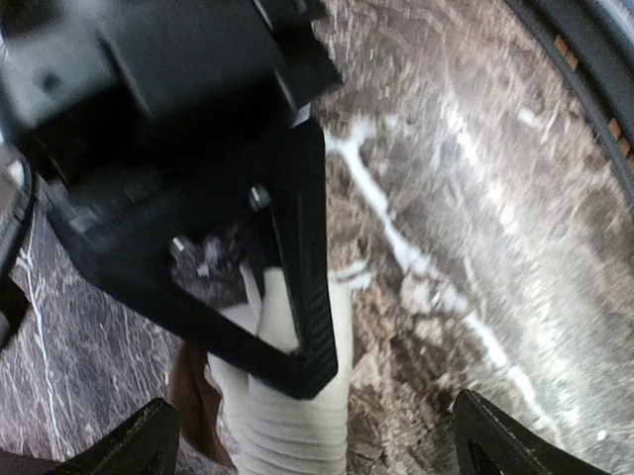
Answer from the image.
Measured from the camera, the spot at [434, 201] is 11.7 cm away.
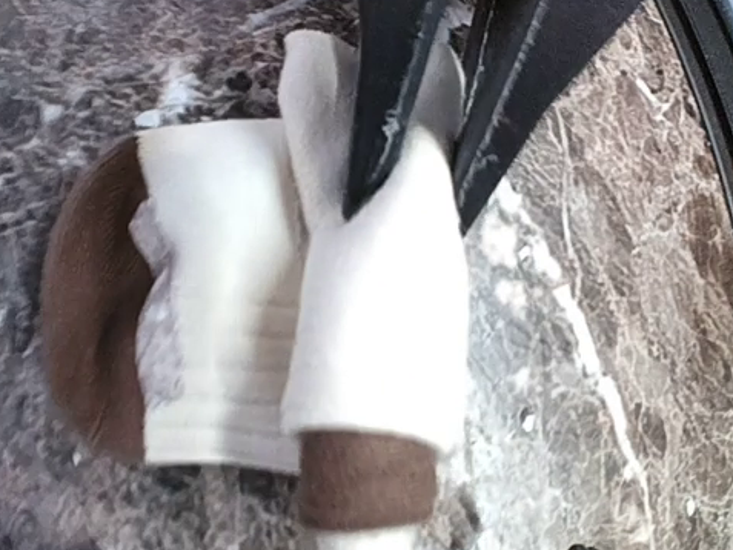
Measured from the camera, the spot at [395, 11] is 7.1 cm away.
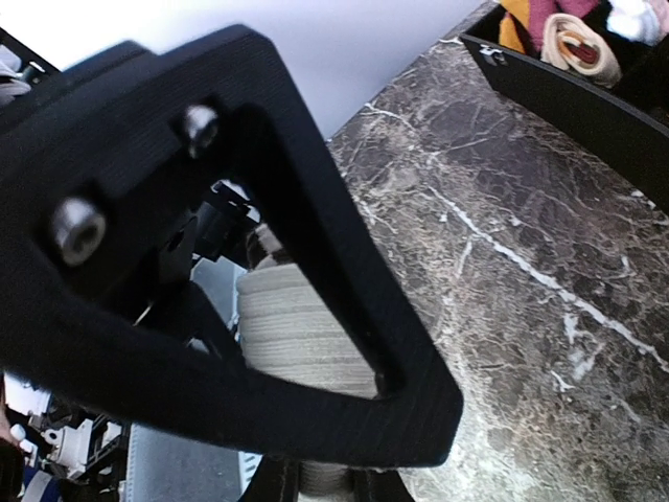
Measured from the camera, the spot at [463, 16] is 49.6 cm away.
